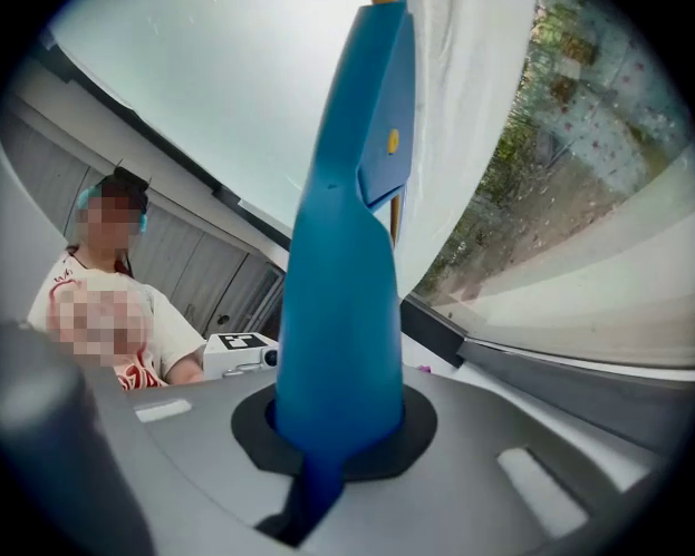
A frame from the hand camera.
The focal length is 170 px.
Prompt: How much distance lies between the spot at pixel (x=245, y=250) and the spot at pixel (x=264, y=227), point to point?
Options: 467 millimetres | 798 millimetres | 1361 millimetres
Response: 1361 millimetres

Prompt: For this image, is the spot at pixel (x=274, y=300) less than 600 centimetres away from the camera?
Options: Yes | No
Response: Yes

